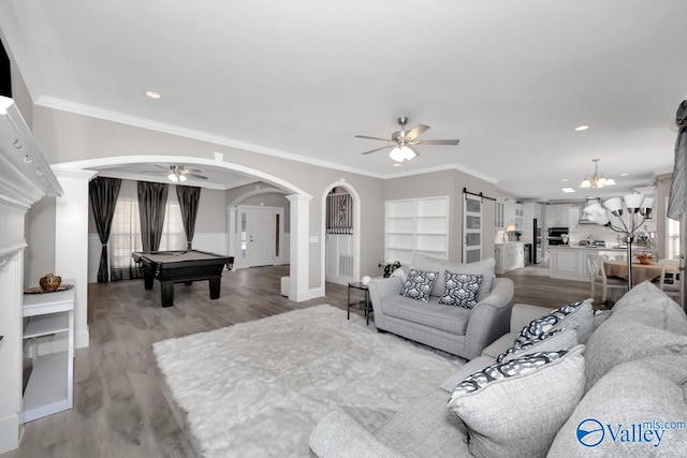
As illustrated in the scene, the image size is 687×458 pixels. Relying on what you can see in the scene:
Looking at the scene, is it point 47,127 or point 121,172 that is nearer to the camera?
point 47,127

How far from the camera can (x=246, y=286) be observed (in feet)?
21.2

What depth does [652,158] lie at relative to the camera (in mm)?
5188

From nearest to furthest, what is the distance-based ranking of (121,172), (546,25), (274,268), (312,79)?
(546,25), (312,79), (121,172), (274,268)

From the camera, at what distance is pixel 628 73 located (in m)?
2.47

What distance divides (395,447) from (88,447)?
6.44 feet

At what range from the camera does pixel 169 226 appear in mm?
8078

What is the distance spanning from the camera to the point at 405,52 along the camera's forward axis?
223 cm

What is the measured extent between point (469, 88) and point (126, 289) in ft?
23.7

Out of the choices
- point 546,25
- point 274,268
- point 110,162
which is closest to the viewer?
point 546,25

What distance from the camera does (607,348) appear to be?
1146mm

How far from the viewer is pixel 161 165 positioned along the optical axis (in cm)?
614

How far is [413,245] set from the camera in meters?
6.52

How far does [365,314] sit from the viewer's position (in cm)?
428

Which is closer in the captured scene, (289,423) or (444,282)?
(289,423)

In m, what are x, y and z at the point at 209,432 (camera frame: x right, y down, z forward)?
(-0.88, 1.35, 1.90)

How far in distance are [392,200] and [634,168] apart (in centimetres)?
503

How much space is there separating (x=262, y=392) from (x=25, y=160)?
2106 millimetres

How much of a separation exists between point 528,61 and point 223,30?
2.36 meters

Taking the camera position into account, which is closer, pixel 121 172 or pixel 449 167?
pixel 449 167

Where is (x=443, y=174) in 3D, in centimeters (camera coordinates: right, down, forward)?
(206, -113, 591)

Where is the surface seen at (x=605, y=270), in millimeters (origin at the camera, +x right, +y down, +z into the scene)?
(4711, 751, 5156)

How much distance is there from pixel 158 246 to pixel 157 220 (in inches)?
27.5
